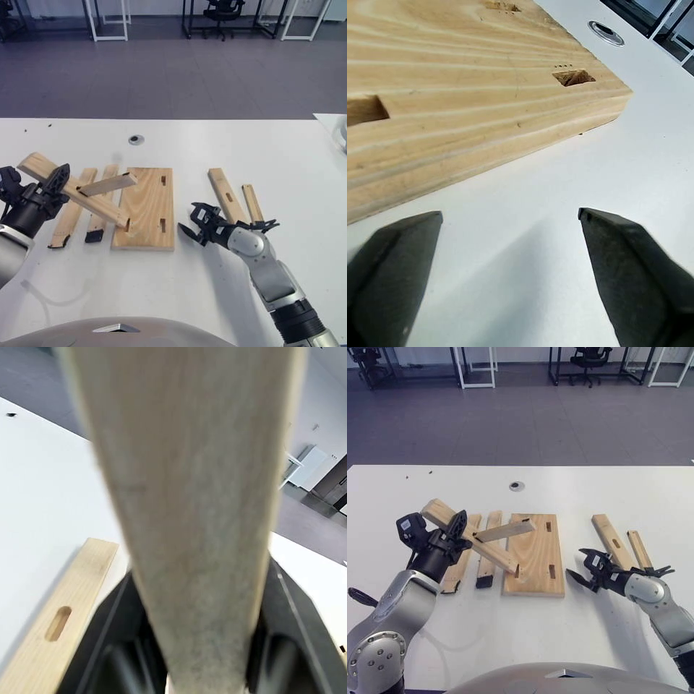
Report the depth value at the spot at (172, 635). Reply in plain English. Roughly 5.6 cm from the viewpoint.
Calculate the distance from the spot at (202, 497) to the spot at (141, 481). Reply in plain English. Approximately 1.2 cm.
If you measured straight from the spot at (172, 635) to the spot at (217, 470) with a ruler, what would you get? Reply in plain English. Approximately 4.3 cm.
What's the camera's distance to the spot at (202, 497)? Reply in plain English. Estimated at 4.4 cm.
How far from the spot at (253, 424) is the spot at (287, 585)? Reply in plain English. approx 4.3 cm
Depth of the spot at (213, 494) from the viewer? Reply in plain English. Its depth is about 4.4 cm.
From the camera, how far is the spot at (217, 470)? Reply in plain English. Roughly 4.2 cm from the viewpoint.
